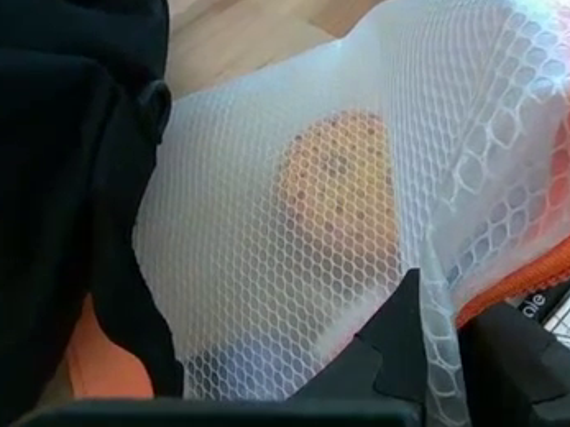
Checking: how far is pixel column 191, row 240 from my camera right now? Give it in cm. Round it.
20
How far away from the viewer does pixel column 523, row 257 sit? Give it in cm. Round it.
8
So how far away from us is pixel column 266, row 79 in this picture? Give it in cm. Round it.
24
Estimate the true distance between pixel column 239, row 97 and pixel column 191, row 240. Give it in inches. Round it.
3
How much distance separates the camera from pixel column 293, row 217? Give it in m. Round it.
0.19
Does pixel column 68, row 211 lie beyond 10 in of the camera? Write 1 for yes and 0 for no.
0
